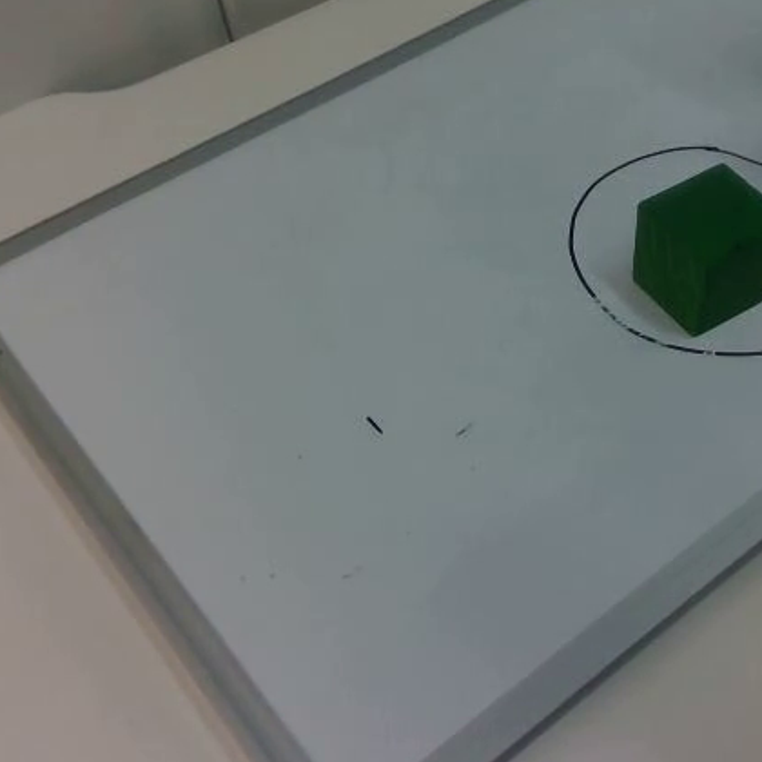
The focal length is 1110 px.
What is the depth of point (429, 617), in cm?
43.7
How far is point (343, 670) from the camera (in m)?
0.425
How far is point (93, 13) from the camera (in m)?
0.706
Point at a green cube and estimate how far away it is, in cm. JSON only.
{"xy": [712, 236], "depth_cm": 49.3}
